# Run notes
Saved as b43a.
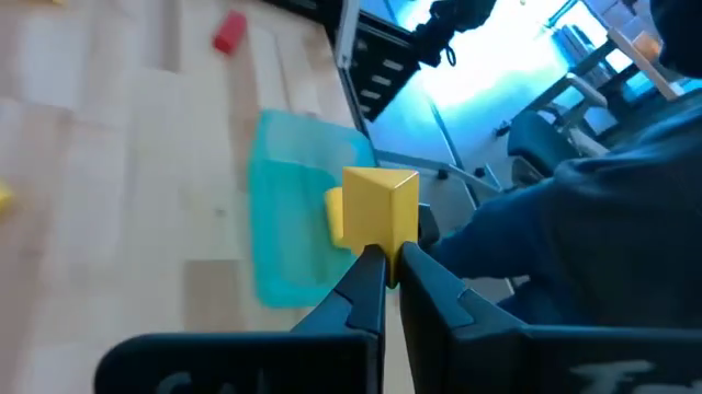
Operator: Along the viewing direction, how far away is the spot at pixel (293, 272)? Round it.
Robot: 34 cm
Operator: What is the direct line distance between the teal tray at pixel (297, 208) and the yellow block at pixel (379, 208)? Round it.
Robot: 29 cm
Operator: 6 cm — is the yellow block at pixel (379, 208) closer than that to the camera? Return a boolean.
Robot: False
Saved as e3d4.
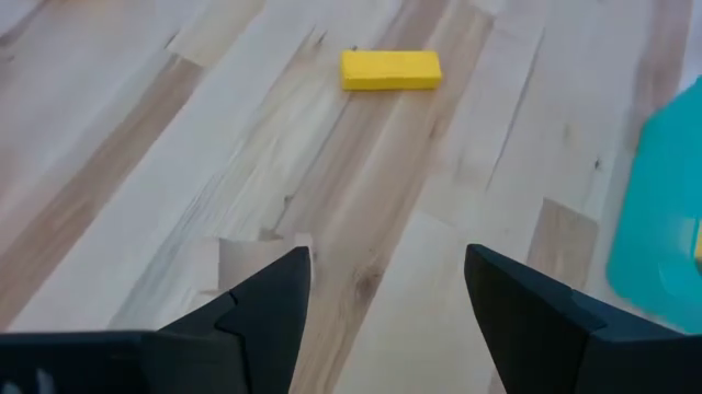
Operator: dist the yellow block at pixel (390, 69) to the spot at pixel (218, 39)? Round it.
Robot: 13 cm
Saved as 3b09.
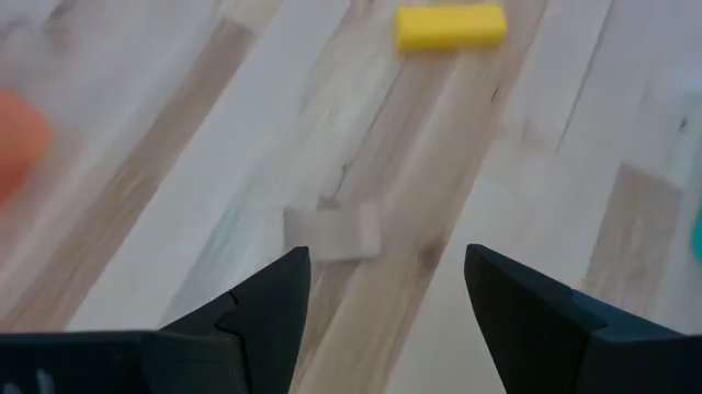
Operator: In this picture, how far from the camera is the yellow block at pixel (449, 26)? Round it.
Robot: 24 cm
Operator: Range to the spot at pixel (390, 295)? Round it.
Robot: 21 cm
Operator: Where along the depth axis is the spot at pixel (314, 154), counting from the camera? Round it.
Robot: 23 cm
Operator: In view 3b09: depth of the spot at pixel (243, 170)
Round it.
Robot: 22 cm
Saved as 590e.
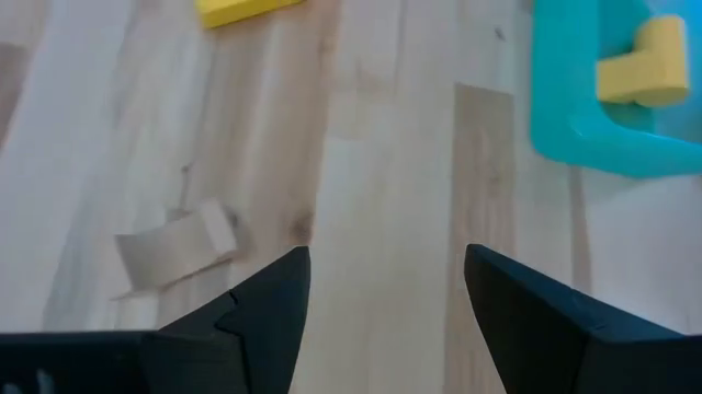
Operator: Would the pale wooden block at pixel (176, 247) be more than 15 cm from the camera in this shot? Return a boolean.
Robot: True
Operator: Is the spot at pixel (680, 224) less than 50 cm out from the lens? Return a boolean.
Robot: True
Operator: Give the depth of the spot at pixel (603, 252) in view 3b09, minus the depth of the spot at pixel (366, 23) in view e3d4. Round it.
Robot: -7 cm
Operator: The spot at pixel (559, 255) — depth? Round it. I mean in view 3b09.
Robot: 22 cm
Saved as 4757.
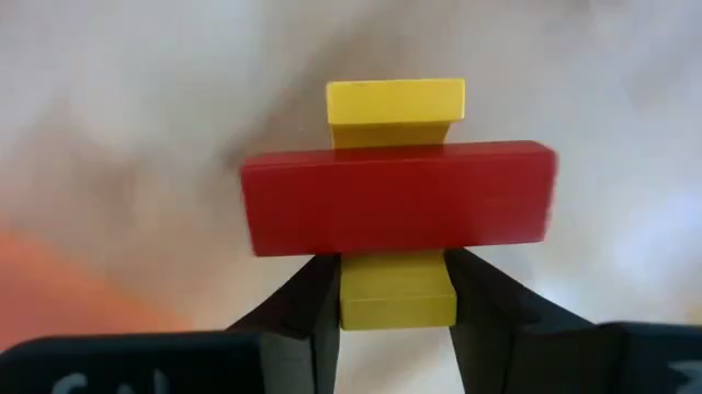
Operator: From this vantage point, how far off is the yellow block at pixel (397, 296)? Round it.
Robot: 9 cm
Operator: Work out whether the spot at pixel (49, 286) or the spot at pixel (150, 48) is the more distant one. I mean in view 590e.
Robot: The spot at pixel (150, 48)
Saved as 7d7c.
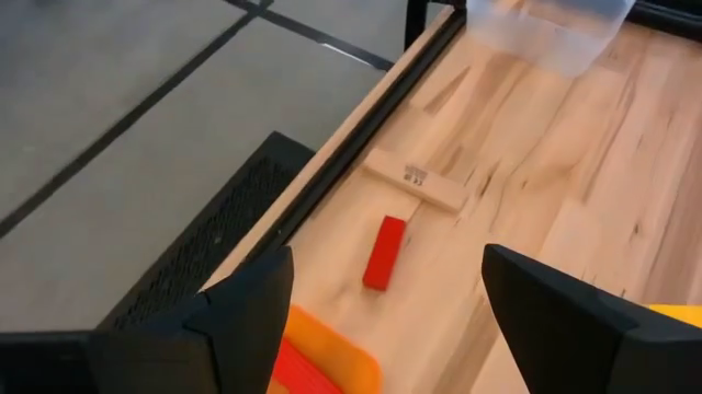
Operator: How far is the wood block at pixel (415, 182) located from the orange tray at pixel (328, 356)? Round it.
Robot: 20 cm
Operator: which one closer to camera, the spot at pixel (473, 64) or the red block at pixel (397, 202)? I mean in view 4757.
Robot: The red block at pixel (397, 202)
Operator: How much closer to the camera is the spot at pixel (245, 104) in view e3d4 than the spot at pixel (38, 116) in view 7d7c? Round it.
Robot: 139 cm
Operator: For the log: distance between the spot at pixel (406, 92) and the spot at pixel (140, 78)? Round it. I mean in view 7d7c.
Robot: 177 cm
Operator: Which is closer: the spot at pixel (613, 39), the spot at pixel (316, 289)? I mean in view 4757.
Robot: The spot at pixel (316, 289)
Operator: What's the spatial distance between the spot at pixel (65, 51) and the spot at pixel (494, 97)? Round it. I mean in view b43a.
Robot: 303 cm
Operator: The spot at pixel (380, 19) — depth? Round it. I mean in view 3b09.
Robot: 26 cm
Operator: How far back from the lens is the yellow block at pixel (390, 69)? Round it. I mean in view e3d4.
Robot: 26 cm
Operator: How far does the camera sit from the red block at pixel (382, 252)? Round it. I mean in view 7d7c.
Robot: 36 cm
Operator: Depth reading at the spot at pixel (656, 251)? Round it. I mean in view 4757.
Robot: 15 cm
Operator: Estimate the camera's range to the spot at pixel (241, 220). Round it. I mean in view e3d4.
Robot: 23 cm
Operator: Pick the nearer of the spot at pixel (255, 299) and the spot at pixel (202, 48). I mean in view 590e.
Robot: The spot at pixel (255, 299)
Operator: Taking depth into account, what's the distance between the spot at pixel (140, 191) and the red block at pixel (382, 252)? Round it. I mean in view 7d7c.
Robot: 139 cm
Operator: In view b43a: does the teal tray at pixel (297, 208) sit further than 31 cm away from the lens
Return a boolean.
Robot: True
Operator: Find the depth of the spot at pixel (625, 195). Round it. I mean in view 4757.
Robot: 14 cm
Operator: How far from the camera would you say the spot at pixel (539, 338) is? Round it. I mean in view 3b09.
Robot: 7 cm
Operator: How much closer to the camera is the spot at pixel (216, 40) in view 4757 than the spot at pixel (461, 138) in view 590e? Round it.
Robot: 15 cm
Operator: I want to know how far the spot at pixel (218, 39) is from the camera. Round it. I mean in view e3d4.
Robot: 27 cm
